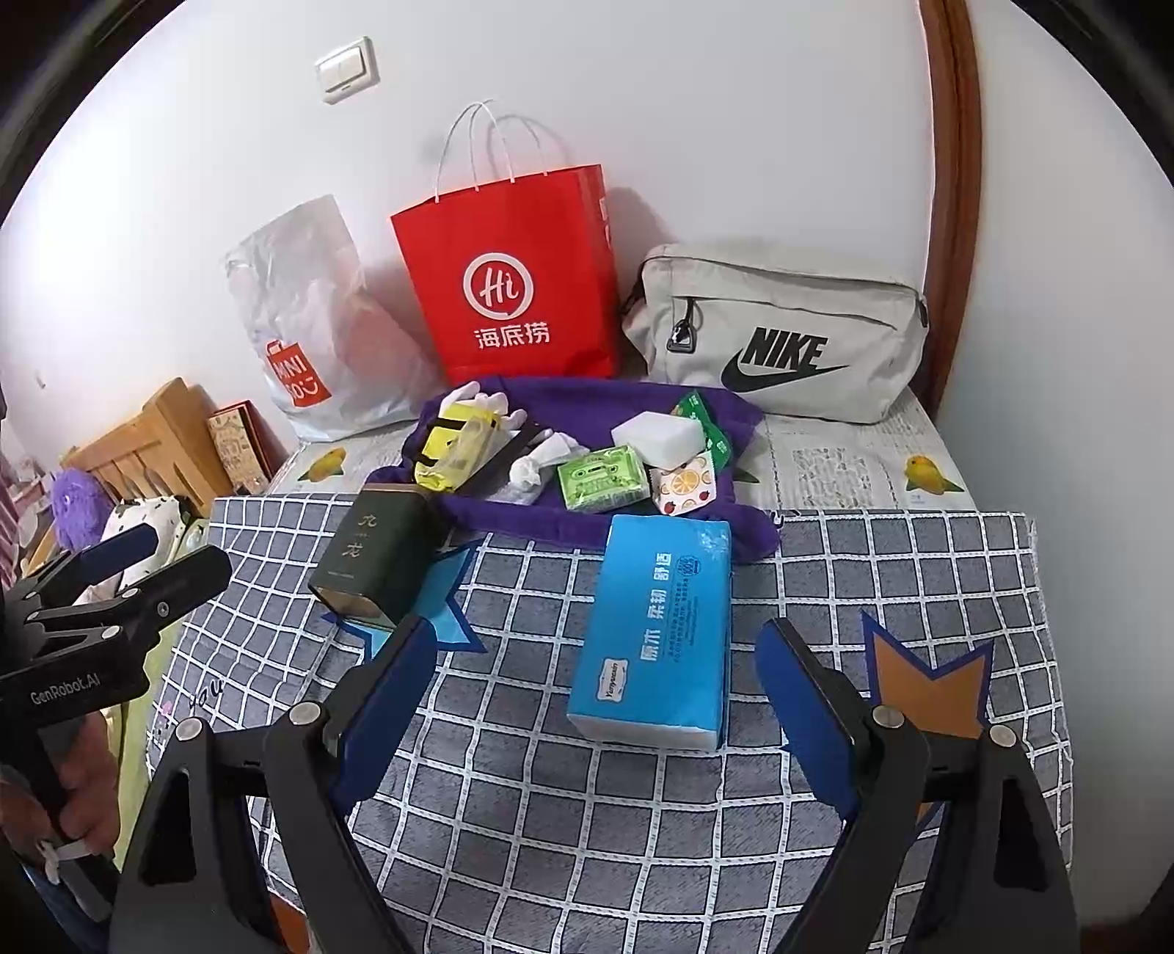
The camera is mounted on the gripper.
**quick depth q: does the purple towel at pixel x=585, y=409 need to go farther from the cam or closer to the cam to get to the blue tissue pack?**
closer

**Using the white sponge block at pixel x=662, y=442 as the baseline, is the blue tissue pack closer to the camera or farther from it?**
closer

**Which way in the image, up or down, should the robot move the blue tissue pack to put it at the white sponge block at pixel x=662, y=442?**
up

**vertically in the picture, does the purple towel at pixel x=585, y=409 go down or up to reach the blue tissue pack?**
down

